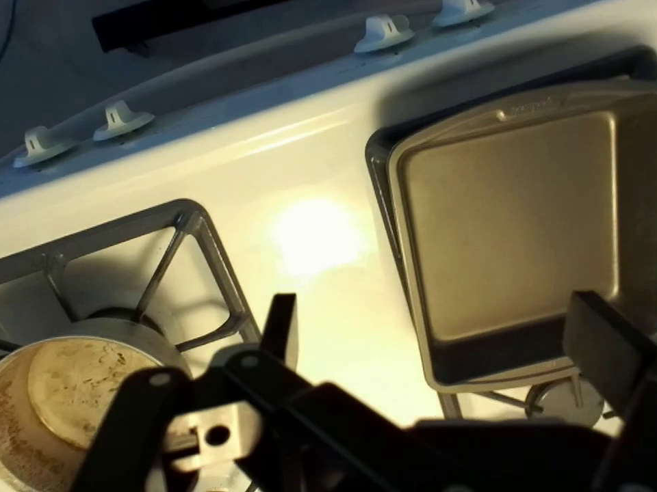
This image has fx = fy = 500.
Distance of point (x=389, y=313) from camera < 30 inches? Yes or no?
yes
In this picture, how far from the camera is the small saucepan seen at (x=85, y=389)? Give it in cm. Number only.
43.6
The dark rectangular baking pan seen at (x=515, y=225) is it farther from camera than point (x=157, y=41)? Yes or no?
no
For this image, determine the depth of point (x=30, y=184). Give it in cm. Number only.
41.9
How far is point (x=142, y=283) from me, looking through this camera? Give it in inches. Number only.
17.6
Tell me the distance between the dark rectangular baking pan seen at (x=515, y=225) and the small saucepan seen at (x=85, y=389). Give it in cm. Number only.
39.4
